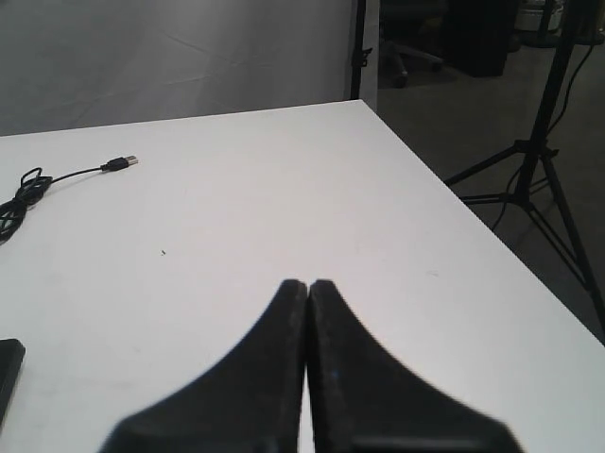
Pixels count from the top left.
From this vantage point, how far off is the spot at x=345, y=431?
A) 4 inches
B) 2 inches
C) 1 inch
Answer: B) 2 inches
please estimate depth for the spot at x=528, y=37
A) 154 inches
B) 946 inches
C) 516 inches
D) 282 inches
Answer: A) 154 inches
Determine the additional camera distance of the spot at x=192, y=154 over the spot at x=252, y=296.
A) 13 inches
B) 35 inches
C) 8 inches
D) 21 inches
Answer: C) 8 inches
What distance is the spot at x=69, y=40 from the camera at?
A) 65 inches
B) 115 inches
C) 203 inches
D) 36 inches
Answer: D) 36 inches
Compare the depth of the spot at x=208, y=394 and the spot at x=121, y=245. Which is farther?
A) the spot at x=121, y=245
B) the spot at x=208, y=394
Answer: A) the spot at x=121, y=245
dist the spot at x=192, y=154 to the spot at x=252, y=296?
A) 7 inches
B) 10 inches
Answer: B) 10 inches
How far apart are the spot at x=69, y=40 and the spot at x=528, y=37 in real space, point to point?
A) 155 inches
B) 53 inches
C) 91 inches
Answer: A) 155 inches
